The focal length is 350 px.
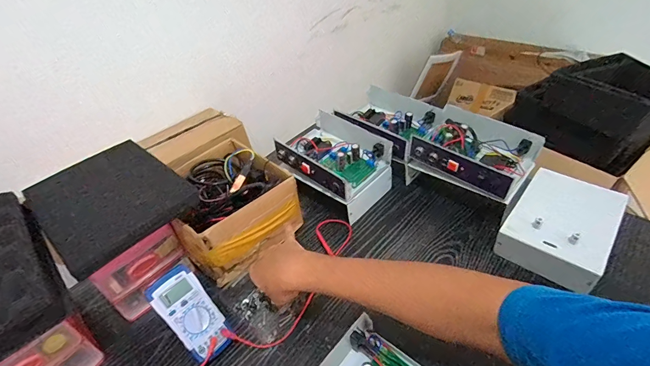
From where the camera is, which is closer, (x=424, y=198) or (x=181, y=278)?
(x=181, y=278)

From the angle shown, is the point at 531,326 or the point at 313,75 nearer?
the point at 531,326

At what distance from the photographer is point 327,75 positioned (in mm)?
1597

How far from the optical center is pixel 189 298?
1.689 ft

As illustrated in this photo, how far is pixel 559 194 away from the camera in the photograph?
2.003 feet

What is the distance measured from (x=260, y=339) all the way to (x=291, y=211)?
22.3 centimetres

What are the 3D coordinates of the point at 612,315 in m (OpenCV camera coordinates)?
(0.238, 0.110, 0.288)

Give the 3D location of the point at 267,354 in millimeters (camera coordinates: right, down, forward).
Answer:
(-86, 254, 517)

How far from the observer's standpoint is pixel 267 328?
0.542 meters

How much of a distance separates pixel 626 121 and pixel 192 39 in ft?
4.633

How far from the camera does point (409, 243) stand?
0.655 metres

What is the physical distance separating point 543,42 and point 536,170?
4.844 ft

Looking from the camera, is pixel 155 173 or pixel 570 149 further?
pixel 570 149

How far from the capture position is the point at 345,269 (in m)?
0.423

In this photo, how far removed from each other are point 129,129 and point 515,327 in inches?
57.49

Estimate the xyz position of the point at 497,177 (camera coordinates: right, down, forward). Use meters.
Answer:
(0.300, -0.010, 0.604)

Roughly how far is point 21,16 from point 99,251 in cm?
95.1

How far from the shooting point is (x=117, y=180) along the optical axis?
2.143ft

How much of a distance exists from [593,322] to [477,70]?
6.319ft

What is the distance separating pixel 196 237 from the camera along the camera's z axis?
541mm

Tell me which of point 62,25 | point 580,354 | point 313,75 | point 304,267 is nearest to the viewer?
point 580,354

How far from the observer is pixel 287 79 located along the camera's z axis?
1.518m

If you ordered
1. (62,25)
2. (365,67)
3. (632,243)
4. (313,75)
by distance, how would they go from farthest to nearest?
1. (365,67)
2. (313,75)
3. (62,25)
4. (632,243)
